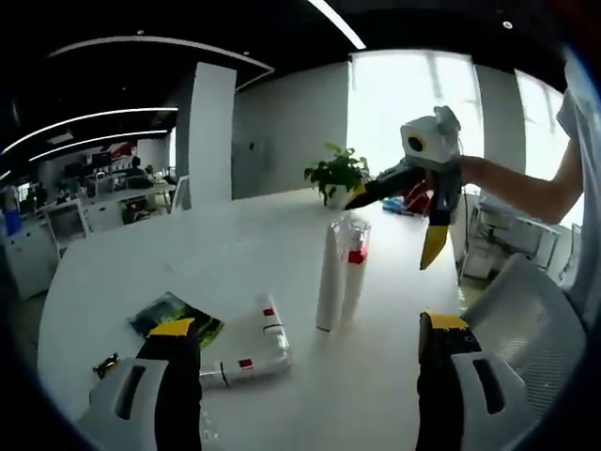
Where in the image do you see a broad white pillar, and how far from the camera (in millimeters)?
[212,132], 2422 millimeters

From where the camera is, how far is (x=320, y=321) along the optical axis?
242 mm

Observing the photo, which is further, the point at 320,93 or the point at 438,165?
the point at 320,93

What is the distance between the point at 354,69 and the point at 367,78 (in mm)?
245

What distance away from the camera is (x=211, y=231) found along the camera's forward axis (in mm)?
669

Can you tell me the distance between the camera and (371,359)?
0.219m

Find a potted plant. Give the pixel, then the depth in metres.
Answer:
(335, 175), 0.999 metres

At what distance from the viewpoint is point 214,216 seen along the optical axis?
2.808 ft

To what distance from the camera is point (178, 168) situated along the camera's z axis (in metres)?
2.462

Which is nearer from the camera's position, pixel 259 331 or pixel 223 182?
pixel 259 331

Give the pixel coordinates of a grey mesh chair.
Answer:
[526,319]

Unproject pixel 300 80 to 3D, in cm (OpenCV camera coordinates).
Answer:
(-7.2, -226.2, 250.7)

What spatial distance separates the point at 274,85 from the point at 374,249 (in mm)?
3355

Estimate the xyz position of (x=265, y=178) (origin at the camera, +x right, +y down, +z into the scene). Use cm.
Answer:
(-66.0, -77.9, 324.0)

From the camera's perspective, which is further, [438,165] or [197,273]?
[197,273]

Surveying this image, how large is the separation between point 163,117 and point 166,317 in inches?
240.35

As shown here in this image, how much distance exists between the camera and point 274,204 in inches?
44.79

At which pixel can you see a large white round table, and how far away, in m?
[188, 272], 0.400 m

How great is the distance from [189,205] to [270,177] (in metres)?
1.385

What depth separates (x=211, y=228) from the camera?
0.693 meters

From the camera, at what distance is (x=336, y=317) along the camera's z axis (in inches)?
9.46
